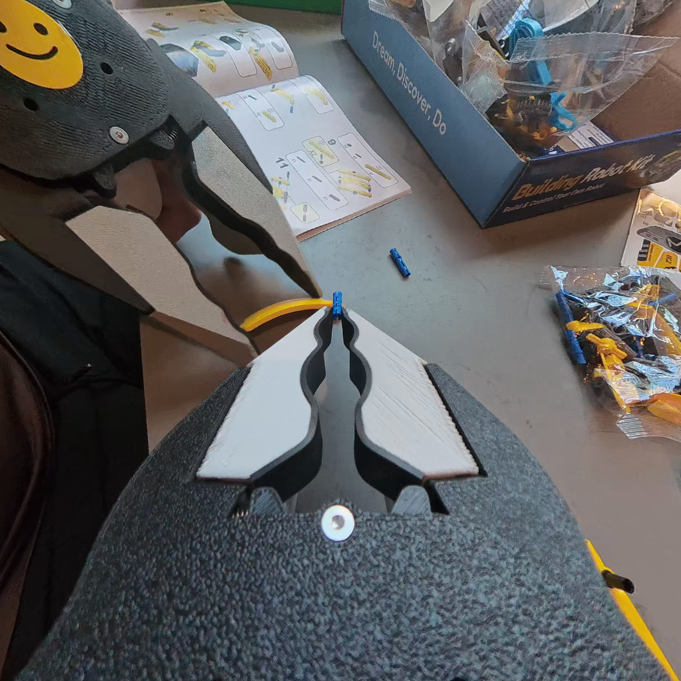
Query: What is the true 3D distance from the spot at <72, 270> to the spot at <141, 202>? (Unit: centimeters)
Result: Roughly 6 centimeters
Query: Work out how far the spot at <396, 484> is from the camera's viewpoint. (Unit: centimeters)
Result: Roughly 7 centimeters
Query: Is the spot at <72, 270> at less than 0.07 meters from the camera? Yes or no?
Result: No
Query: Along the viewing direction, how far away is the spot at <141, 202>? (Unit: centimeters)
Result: Roughly 14 centimeters
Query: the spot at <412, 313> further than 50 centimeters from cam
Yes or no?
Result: No
